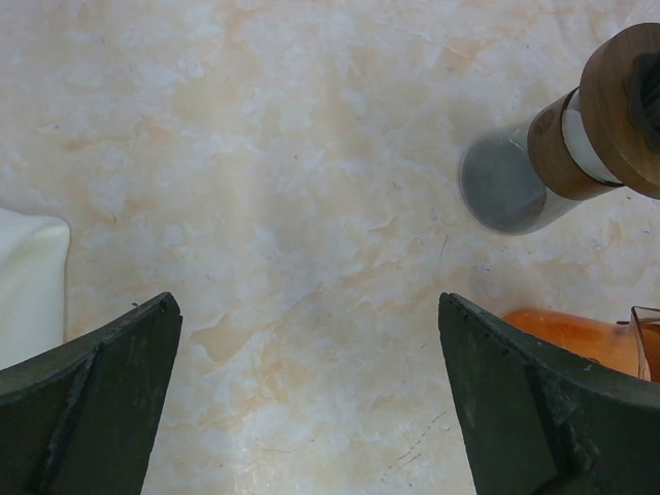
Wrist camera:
**Question:** Find the depth of the spot at <328, 151>. Give it in metres. A rough figure will do. Answer in JSON.
**Answer:** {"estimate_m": 0.35}

**Question:** how far away is the spot at <117, 281> from the camera in this shot
Give it in metres. A rough figure will do. Answer in JSON.
**Answer:** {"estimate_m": 0.29}

**Question:** I want to know how far the spot at <217, 448> is from the spot at <42, 78>. Give it in metres. A rough figure will do. Answer in JSON.
**Answer:** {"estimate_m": 0.28}

**Question:** Given 0.2 m, is the spot at <404, 129> nearer the camera than that? Answer in JSON.
**Answer:** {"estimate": false}

**Question:** Which object, the spot at <409, 357> or the spot at <217, 448>, has more distance to the camera? Answer in JSON.
**Answer:** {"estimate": "spot at <409, 357>"}

**Question:** depth of the spot at <42, 78>
Give it in metres. A rough figure will do. Answer in JSON.
**Answer:** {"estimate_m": 0.30}

**Question:** Estimate the distance between the camera and the spot at <29, 90>. Give it in metres. A rough figure will do. Answer in JSON.
**Answer:** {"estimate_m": 0.30}

